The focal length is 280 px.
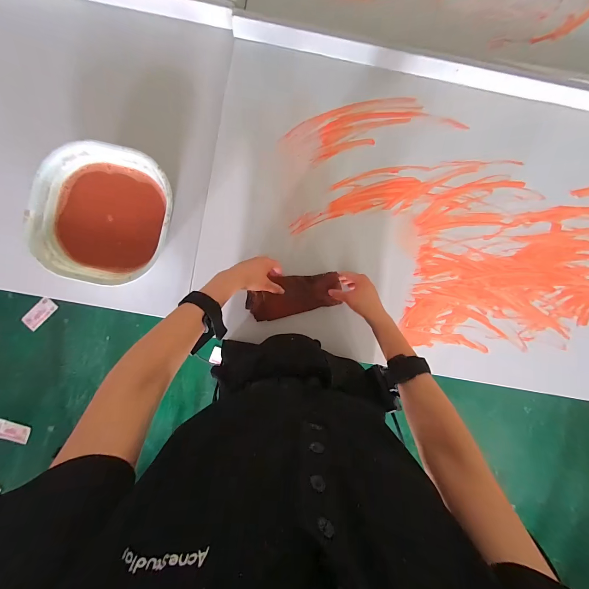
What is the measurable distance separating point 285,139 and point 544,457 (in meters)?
1.77

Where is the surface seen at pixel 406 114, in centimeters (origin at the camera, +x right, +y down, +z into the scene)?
(22.6, -36.3, 56.8)

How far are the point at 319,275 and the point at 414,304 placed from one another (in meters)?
0.21

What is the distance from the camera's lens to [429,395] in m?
0.35

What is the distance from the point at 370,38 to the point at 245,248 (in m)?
0.50

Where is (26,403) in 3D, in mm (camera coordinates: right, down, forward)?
(-1183, 480, 1244)

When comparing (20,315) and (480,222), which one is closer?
(480,222)

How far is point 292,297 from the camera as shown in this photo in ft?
1.84

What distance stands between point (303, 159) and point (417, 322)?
0.40 meters

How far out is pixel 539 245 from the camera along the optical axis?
1.956 feet

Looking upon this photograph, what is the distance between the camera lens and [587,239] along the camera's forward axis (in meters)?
0.59

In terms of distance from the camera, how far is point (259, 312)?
0.55m

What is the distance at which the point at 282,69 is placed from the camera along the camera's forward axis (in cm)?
55.1

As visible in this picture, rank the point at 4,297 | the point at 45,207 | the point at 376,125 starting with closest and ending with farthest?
the point at 45,207 < the point at 376,125 < the point at 4,297

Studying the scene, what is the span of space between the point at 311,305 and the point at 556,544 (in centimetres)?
179.0

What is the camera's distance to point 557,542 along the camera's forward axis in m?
1.30

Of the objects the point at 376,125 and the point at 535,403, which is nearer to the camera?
the point at 376,125

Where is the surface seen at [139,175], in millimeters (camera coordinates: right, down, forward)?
(-290, -222, 526)

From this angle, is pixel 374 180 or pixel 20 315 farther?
pixel 20 315

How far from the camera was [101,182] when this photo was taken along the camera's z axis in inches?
20.15

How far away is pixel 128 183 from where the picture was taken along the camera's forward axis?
20.63 inches

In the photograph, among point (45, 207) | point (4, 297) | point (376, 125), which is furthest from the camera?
point (4, 297)

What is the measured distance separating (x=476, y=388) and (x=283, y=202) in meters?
1.41
